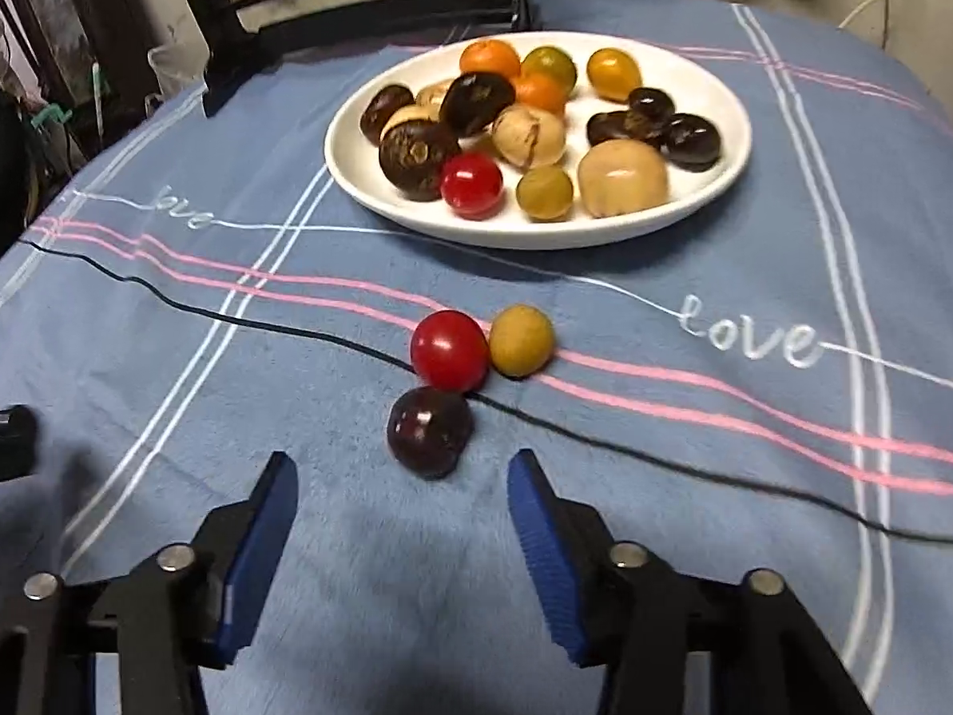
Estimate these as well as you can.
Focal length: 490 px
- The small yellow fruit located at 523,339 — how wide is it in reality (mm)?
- I'd estimate 25 millimeters.
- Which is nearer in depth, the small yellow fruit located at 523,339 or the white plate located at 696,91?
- Should be the small yellow fruit.
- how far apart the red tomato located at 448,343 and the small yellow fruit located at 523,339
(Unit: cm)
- Approximately 2.8 centimeters.
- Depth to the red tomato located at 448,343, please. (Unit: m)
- The red tomato located at 448,343 sits about 0.181 meters away.
